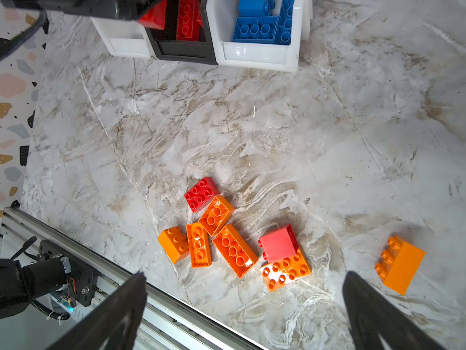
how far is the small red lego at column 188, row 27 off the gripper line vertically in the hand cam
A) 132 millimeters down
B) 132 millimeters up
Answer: B)
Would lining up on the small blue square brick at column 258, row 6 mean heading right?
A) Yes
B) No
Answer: A)
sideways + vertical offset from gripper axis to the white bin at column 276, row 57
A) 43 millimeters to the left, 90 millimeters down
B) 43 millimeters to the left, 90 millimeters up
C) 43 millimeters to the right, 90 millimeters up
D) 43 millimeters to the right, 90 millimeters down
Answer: C)
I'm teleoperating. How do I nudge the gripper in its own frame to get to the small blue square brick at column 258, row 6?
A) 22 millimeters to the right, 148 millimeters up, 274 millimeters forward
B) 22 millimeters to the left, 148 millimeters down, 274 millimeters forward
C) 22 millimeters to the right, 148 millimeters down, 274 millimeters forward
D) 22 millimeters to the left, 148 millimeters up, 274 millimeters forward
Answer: A)
